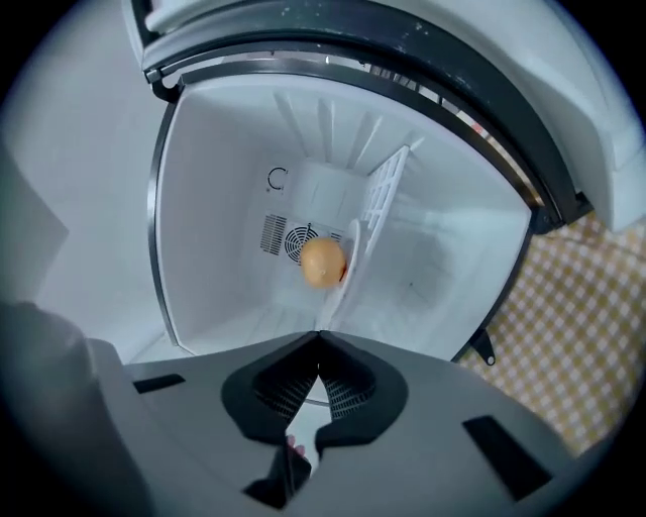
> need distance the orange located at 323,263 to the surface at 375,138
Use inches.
6 inches
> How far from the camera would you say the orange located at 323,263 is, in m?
0.17 meters
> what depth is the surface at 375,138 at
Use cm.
13 centimeters
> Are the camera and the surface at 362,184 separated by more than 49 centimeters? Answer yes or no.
no
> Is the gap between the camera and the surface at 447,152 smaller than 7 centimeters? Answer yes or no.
no
